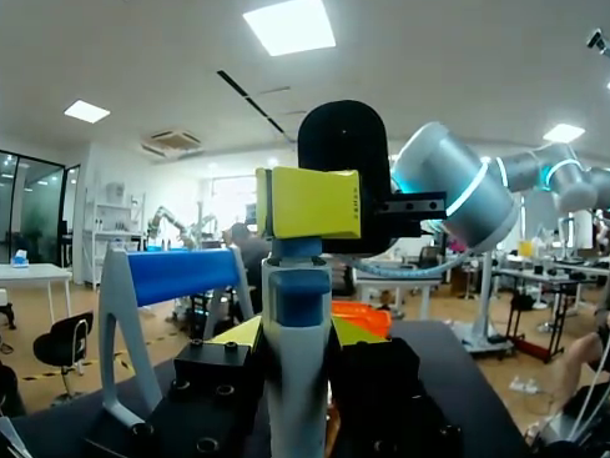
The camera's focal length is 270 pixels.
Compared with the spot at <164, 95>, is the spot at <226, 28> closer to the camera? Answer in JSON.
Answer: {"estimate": true}
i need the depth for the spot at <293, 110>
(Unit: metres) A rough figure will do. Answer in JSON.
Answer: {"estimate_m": 3.1}
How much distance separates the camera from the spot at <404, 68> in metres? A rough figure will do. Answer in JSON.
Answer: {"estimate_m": 2.1}
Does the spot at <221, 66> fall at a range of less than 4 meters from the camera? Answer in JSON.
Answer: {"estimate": true}
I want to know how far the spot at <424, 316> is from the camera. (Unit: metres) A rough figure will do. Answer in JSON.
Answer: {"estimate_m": 2.0}
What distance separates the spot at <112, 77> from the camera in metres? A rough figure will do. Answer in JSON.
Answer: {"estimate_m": 1.9}
